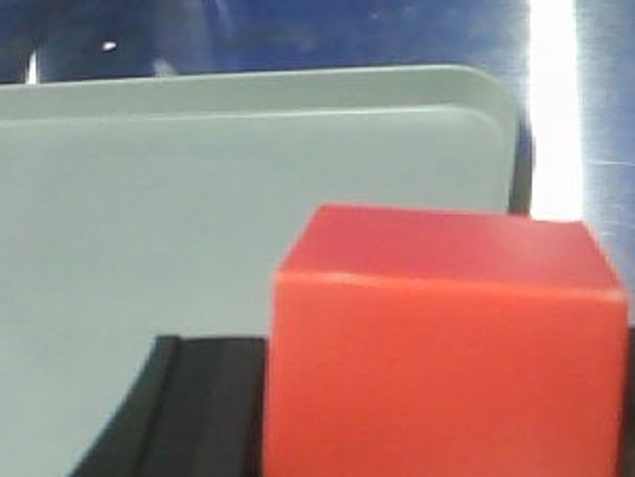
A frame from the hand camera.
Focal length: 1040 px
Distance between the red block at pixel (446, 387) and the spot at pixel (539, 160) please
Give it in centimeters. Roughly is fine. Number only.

30

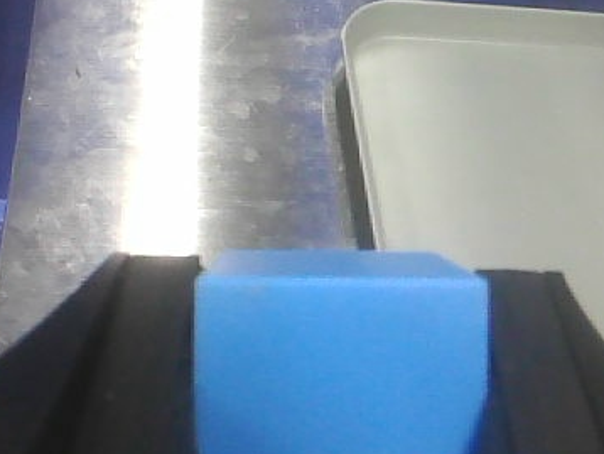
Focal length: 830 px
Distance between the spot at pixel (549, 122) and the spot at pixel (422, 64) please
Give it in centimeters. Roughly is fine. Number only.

6

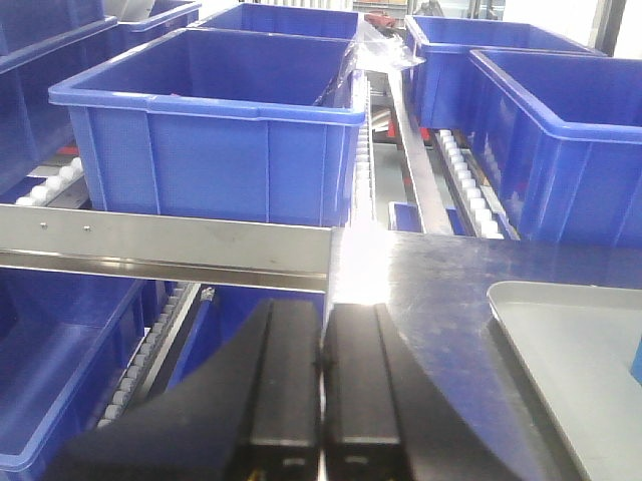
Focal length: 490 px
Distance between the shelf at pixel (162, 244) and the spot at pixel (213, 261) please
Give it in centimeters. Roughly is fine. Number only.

7

